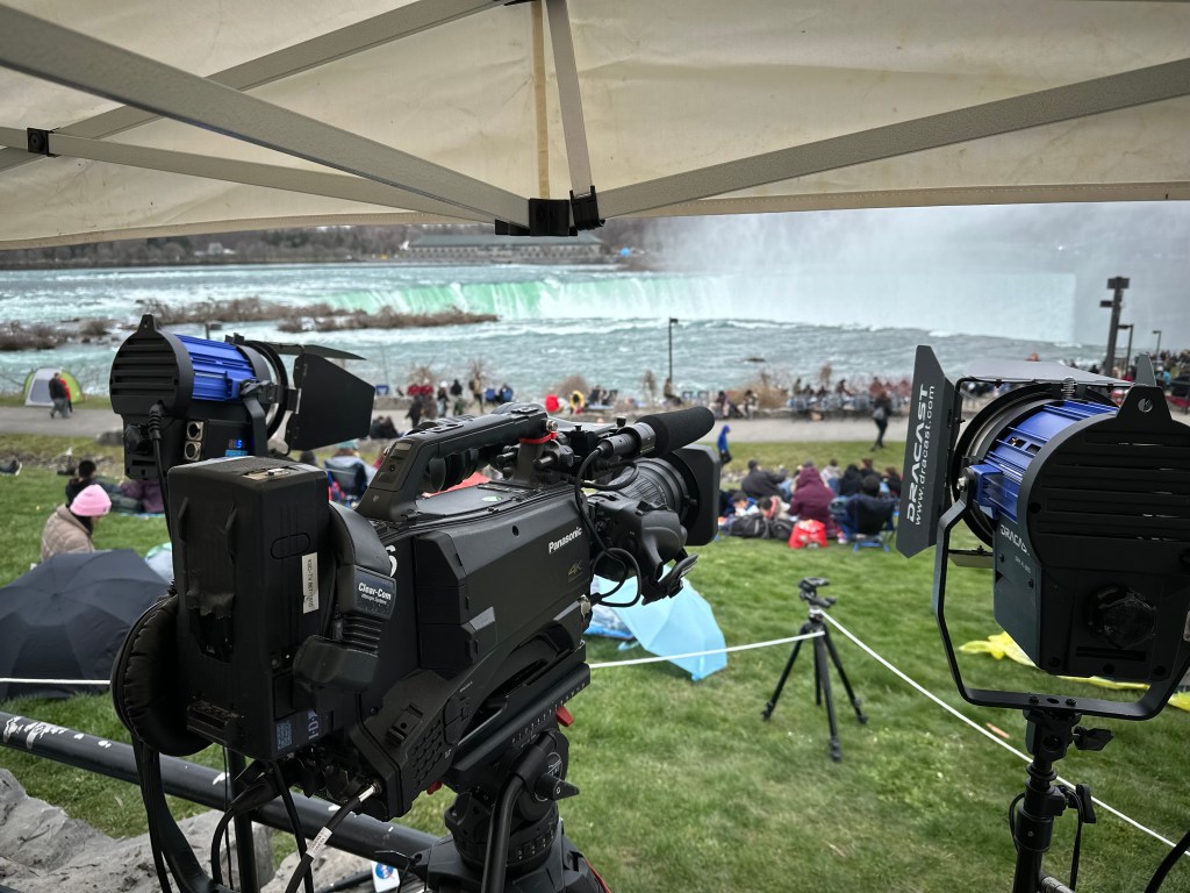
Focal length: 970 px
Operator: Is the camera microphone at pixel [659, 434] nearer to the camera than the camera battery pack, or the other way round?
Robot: It's the camera battery pack.
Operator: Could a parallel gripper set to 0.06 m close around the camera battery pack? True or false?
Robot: false
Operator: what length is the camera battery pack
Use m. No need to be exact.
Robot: I make the camera battery pack about 0.18 m.
